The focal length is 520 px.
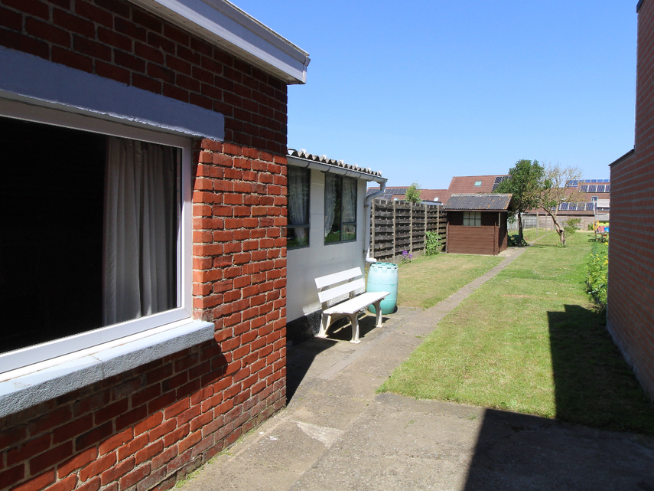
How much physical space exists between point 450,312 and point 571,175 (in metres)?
38.2

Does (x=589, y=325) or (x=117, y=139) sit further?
(x=589, y=325)

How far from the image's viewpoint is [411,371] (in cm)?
591

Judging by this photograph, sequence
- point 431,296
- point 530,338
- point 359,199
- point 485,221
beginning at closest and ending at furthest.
1. point 530,338
2. point 359,199
3. point 431,296
4. point 485,221

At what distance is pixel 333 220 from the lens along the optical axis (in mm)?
8717

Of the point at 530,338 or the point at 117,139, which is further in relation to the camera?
the point at 530,338

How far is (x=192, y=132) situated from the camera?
3418mm

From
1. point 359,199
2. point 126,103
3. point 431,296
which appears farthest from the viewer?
point 431,296

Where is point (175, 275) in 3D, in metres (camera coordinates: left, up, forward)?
(1.04, -0.20, 3.64)

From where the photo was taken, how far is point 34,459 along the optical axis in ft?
8.33

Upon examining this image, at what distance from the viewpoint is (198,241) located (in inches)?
140

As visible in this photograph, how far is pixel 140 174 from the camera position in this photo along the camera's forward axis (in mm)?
3456

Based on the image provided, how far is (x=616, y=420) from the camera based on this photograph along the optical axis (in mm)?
4370

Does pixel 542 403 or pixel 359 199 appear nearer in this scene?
pixel 542 403

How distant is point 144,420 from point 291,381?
258 cm

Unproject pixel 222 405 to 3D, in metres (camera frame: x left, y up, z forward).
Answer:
(0.76, -1.17, 3.87)

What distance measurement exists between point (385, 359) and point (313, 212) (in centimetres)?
258

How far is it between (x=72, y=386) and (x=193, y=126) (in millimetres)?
1727

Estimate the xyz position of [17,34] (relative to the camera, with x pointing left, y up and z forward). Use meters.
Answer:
(1.37, 0.94, 2.36)

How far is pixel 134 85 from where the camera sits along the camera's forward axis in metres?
2.99

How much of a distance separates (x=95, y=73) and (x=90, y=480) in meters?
2.14

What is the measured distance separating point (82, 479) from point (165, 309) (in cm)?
117

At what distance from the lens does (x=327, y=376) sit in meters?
5.79
